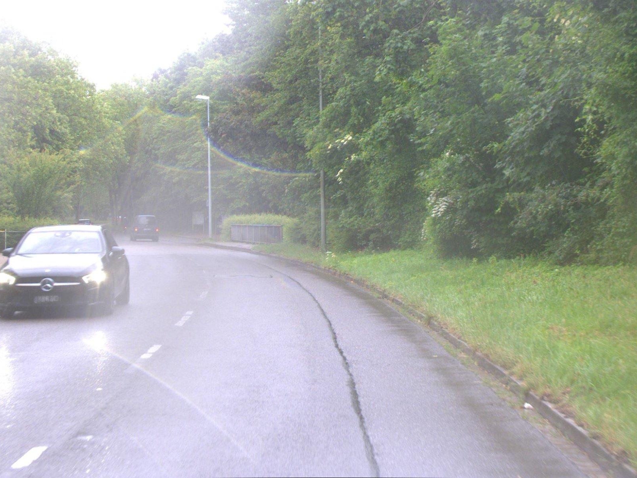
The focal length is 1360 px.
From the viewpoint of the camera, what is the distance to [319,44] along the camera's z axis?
159 feet

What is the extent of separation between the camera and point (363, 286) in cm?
2861

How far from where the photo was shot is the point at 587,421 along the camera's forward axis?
9.38 metres

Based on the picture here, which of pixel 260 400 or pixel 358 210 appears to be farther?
pixel 358 210

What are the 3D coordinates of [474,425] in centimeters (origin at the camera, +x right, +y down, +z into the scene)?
(114, 135, 994)

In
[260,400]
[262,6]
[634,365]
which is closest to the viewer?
[634,365]

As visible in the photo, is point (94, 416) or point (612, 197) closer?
point (94, 416)

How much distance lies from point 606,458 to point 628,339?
4342 millimetres

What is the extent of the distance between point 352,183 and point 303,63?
10977mm

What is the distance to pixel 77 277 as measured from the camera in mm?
21456

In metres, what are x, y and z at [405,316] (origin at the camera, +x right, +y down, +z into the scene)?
(1.28, 1.13, 20.02)

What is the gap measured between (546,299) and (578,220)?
10.6m

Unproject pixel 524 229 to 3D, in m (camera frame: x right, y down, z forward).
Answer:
(4.42, -0.20, 29.33)

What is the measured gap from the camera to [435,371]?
13.3 meters

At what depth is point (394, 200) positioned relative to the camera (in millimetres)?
39917

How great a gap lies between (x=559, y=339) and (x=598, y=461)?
12.3 ft

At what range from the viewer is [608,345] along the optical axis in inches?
459

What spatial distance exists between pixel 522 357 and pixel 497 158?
1774 cm

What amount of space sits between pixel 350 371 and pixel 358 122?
1160 inches

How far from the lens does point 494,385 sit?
12306 millimetres

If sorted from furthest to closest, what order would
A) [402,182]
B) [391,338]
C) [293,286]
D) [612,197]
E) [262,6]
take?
[262,6]
[402,182]
[293,286]
[612,197]
[391,338]

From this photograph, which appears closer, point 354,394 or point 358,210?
point 354,394

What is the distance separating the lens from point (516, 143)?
25.9 meters
